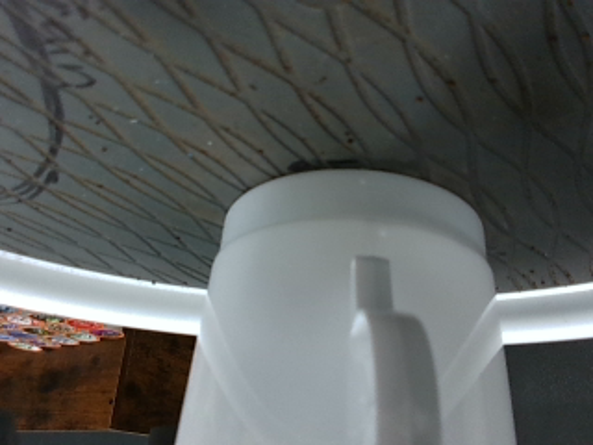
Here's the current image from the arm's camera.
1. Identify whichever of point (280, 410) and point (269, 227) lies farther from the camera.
point (269, 227)
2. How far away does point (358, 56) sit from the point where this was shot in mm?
88
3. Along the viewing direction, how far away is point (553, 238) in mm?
137
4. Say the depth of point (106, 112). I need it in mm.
104
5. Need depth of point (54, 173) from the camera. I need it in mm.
124
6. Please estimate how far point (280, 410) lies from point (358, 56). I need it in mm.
59
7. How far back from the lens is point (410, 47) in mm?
85
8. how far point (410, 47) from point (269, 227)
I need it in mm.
47
